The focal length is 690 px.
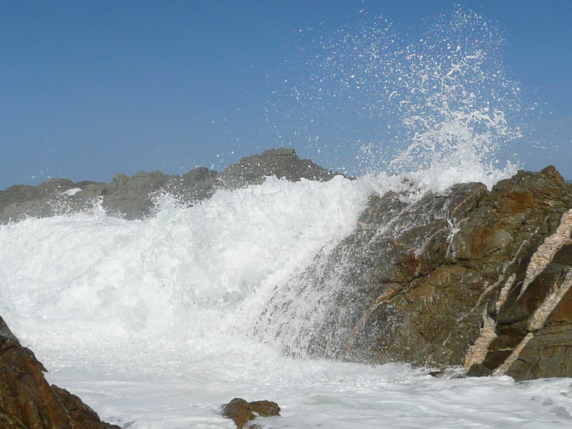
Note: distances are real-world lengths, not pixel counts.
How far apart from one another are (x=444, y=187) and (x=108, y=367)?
17.5 feet

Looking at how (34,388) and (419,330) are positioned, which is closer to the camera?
(34,388)

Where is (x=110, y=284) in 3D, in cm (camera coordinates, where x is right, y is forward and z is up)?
(-308, 1241, -121)

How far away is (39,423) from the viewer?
477cm

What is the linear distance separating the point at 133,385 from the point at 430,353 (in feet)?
11.5

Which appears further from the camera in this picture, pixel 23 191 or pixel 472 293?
pixel 23 191

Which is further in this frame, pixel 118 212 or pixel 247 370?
pixel 118 212

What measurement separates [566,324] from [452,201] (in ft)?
8.89

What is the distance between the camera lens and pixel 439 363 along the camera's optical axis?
26.8 ft

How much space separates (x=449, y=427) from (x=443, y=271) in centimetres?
289

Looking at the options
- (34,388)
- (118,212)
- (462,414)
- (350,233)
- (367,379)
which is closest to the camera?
(34,388)

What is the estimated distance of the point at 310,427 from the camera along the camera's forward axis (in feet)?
20.8

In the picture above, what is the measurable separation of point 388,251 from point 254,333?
2272mm

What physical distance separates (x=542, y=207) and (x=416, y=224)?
177 centimetres

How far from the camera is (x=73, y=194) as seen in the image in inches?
1126

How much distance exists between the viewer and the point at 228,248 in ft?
38.2

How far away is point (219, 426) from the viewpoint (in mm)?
6440

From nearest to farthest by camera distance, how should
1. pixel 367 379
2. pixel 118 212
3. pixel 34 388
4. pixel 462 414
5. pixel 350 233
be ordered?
pixel 34 388 < pixel 462 414 < pixel 367 379 < pixel 350 233 < pixel 118 212

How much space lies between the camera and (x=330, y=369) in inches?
333

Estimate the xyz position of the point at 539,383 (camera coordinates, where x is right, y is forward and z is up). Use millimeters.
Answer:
(2648, 7174, -1761)

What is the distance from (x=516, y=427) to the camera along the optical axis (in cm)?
615

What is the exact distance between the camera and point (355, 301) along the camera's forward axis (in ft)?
30.5

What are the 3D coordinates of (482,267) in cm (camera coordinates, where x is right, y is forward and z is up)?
(250, 865, -67)
